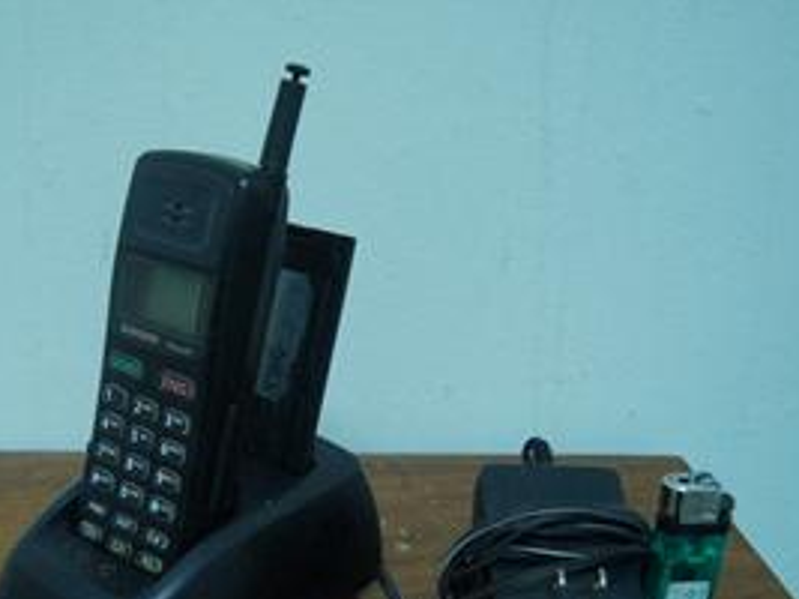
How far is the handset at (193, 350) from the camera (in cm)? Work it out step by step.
Edges: (285, 68), (202, 536)
Real size ≈ 15.9 cm
Apparent size = sqrt((285 - 202)^2 + (536 - 68)^2) = 475 px
Focal length ≈ 1120 px
Depth = focal length * real size / apparent size = 1120 * 15.9 / 475 = 37.5 cm
